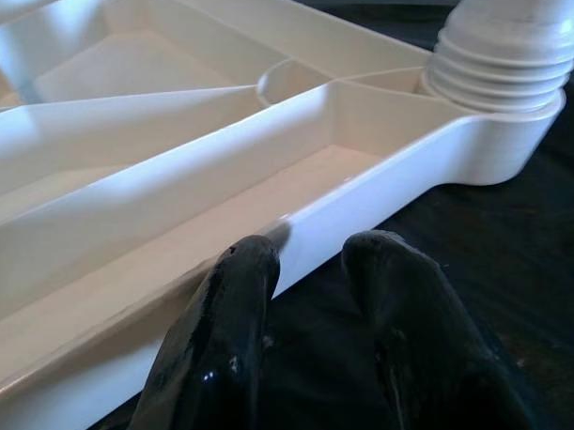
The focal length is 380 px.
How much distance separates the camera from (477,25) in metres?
0.132

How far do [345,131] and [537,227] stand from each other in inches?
3.47

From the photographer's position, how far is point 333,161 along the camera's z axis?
0.178m

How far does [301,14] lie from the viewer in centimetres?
20.1

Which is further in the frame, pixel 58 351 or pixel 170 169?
pixel 170 169

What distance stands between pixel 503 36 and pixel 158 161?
0.406 ft

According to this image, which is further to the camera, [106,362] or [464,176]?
[464,176]

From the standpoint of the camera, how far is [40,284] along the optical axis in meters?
0.130

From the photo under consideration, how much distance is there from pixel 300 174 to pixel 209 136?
5.0cm

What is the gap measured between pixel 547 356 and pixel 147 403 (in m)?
0.109

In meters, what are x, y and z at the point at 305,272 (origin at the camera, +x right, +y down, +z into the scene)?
(0.006, 0.019, 0.127)

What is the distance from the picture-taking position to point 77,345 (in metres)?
0.080

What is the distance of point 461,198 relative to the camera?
0.529 ft

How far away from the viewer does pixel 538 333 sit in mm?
114

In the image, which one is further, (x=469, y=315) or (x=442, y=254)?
(x=442, y=254)

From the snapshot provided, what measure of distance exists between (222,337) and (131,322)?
0.033 meters

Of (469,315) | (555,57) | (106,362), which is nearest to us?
(469,315)

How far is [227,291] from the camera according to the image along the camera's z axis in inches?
2.79

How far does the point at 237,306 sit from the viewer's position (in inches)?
2.68

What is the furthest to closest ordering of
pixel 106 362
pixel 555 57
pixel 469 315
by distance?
pixel 555 57 → pixel 106 362 → pixel 469 315

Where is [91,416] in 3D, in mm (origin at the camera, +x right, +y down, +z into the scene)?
(-49, 51, 96)

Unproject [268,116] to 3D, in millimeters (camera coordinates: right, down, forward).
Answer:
(-7, -39, 150)
